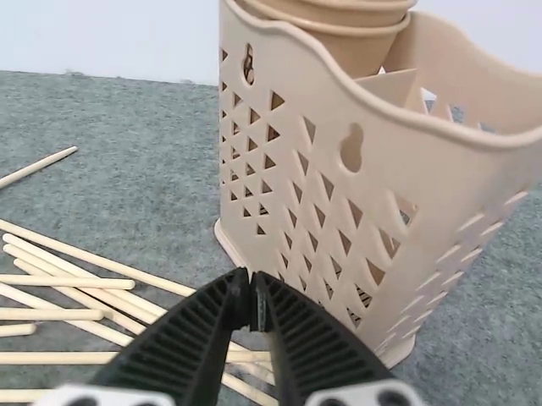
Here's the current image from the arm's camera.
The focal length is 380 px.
Question: Between point column 239, row 310 and point column 237, row 354, how much farther out is the latter? (Unit: cm) A rough figure will do.
Answer: 8

Question: Depth-wise, which is further back, point column 2, row 324 or the basket at column 356, row 169?
Answer: point column 2, row 324

Question: Camera-to-point column 268, row 46 range? (Unit: cm) A rough figure will do.
Answer: 15

Question: What's the camera depth reading for point column 97, row 288? (Unit: cm) A rough figure will do.
Answer: 22

